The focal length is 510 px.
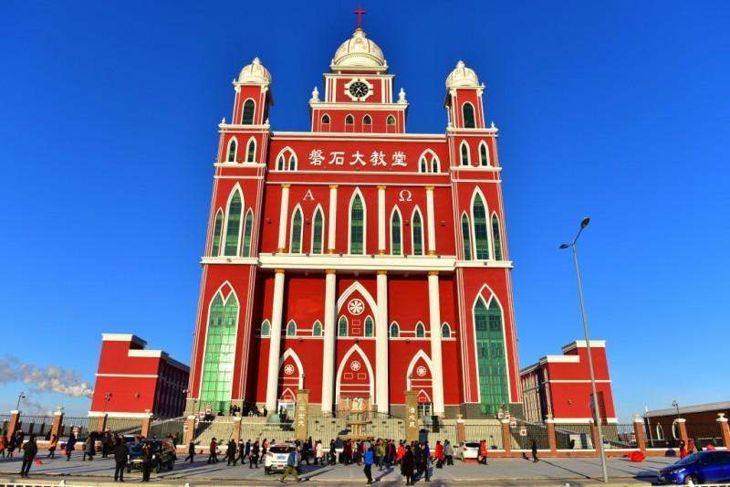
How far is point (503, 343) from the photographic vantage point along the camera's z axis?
39938 mm

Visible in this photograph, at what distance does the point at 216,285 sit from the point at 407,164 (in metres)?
19.8

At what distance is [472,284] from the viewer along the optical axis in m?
41.3

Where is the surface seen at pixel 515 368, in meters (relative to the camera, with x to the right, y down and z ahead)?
(11.45, 9.54, 39.22)

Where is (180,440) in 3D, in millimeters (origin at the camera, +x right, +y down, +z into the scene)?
(-11793, 12579, 32812)

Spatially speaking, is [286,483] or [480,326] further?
[480,326]

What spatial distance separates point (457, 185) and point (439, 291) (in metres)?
9.33

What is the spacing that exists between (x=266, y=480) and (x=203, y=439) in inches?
611

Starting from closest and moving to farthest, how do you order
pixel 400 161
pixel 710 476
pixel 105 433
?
pixel 710 476 < pixel 105 433 < pixel 400 161

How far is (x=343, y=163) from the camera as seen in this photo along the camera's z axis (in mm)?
46688

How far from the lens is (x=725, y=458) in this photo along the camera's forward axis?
1775 cm

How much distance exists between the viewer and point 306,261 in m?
42.1

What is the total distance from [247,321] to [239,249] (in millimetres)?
6066

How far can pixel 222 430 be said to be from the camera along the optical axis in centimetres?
3356

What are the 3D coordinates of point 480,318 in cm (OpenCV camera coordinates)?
(909, 589, 4047)

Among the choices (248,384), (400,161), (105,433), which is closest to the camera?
(105,433)

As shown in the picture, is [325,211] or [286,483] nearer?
[286,483]

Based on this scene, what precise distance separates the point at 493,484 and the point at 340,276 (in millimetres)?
27077

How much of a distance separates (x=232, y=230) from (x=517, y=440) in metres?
26.8

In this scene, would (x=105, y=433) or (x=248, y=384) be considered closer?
(x=105, y=433)

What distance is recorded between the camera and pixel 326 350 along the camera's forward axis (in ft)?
131

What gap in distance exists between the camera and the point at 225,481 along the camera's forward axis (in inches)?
702

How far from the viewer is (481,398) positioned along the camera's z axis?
38.2 meters
